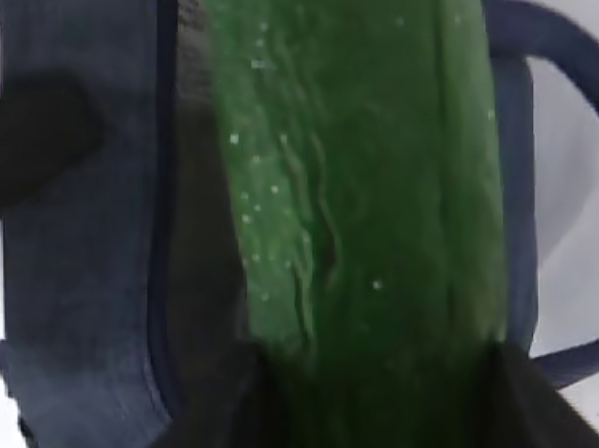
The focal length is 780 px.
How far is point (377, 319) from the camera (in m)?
0.102
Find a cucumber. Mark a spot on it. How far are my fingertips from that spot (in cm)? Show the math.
Where the fingertips would meet: pixel (373, 397), depth ≈ 12.1 cm
Cucumber: pixel (351, 45), depth ≈ 9.9 cm
Ahead = object depth - fingertip depth = 9.9 - 12.1 = -2.2 cm
Right of the fingertips ≈ -0.3 cm
Down from the fingertips ≈ -4.9 cm
Total distance = sqrt(ahead^2 + right^2 + down^2) = sqrt((-2.2)^2 + (-0.3)^2 + (-4.9)^2) = 5.4 cm
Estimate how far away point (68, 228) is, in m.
0.244
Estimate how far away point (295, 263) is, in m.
0.103
